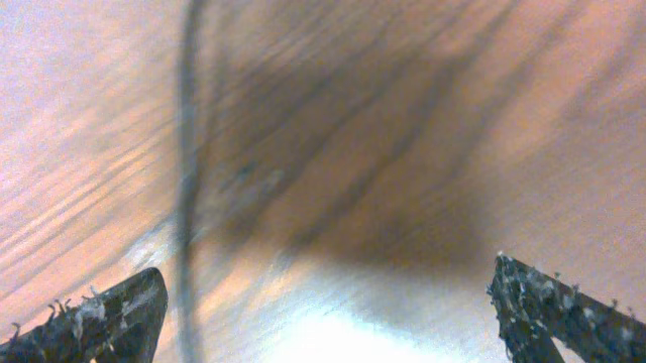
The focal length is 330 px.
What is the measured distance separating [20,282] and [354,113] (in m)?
0.185

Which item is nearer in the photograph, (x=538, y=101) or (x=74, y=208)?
(x=538, y=101)

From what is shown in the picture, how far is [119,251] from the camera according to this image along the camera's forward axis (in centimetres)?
15.5

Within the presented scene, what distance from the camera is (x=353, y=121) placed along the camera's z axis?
14.0cm

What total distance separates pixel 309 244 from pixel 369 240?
0.084ft

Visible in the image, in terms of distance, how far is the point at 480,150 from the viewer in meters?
0.131

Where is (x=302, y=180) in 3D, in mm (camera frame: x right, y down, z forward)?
(-8, 0, 142)

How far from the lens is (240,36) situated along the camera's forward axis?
0.495 feet

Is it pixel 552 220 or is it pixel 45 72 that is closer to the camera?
pixel 552 220

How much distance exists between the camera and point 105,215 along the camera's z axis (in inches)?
6.18

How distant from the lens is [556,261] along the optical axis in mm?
124

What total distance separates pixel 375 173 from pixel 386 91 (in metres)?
0.035

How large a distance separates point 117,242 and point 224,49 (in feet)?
0.343

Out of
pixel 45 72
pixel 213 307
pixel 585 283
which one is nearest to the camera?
pixel 585 283

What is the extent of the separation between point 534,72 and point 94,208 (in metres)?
0.205

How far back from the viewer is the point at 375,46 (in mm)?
140

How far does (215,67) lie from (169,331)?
12.3 cm

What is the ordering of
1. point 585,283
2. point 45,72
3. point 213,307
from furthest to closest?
point 45,72 > point 213,307 > point 585,283

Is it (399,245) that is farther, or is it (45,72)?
(45,72)

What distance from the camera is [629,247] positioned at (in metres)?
0.120

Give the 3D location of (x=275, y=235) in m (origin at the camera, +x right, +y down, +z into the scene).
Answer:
(-0.020, 0.024, 0.143)

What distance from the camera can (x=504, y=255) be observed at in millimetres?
127

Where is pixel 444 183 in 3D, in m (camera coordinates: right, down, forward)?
(0.050, 0.001, 0.132)
